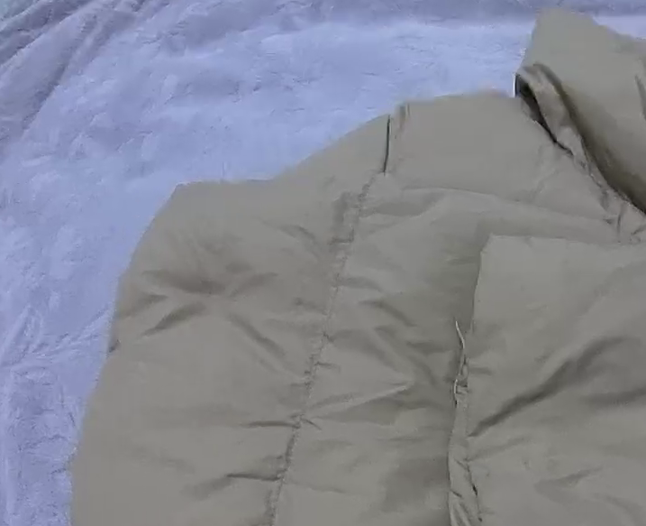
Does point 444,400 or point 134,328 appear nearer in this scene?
point 444,400

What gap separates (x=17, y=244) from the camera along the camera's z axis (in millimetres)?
346

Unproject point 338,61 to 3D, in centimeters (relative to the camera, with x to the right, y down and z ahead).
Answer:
(0.3, -13.3, 35.5)

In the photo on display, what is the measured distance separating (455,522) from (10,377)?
0.822 ft

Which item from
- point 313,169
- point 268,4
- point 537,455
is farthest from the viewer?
point 268,4

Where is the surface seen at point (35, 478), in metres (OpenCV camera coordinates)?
(-0.144, 0.089, 0.231)

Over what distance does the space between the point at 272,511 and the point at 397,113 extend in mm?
178

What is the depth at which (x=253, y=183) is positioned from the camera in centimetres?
24.0

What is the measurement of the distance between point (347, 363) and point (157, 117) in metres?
0.28

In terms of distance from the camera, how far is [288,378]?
183 millimetres

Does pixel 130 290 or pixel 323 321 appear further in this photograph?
pixel 130 290

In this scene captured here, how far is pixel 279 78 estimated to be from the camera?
0.36 meters

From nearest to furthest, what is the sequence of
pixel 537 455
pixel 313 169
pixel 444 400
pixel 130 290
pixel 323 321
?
pixel 537 455, pixel 444 400, pixel 323 321, pixel 130 290, pixel 313 169

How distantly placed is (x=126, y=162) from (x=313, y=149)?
0.14m

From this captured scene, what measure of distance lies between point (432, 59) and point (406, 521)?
283 mm

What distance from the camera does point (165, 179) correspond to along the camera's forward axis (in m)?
0.33

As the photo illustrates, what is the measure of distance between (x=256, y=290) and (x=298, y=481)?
0.07 metres

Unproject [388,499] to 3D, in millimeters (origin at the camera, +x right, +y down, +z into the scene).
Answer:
(18, 68, 152)

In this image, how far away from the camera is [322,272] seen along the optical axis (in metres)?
0.20

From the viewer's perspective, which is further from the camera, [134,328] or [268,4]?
[268,4]

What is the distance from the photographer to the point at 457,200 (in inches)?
8.21

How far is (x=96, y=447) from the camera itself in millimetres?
187

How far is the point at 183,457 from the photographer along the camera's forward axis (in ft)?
0.57
